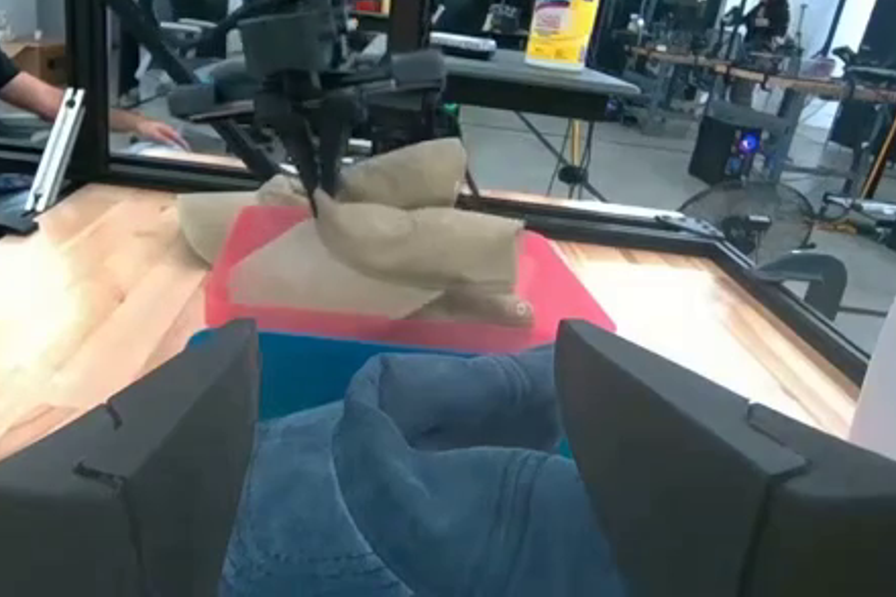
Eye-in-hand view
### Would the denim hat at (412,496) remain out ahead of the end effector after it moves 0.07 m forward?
Yep

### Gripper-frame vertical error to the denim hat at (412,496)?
Down: 0.113 m

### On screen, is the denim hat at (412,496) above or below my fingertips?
Below

